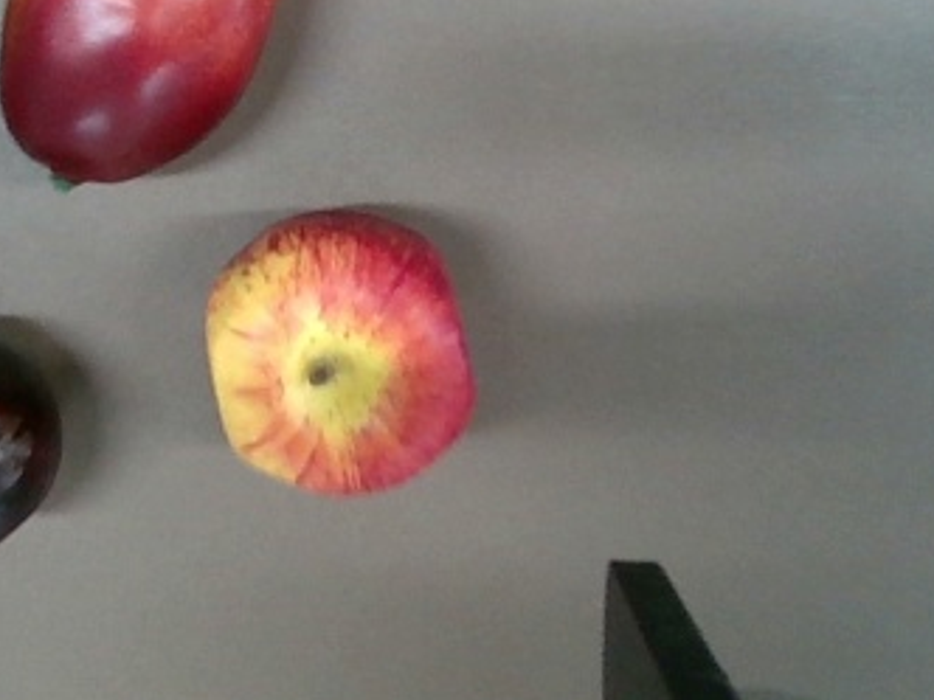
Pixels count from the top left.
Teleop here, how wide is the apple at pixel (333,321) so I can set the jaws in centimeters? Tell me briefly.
The width of the apple at pixel (333,321) is 6.1 cm.
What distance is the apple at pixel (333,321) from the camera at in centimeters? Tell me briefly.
The apple at pixel (333,321) has a depth from the camera of 25.8 cm.
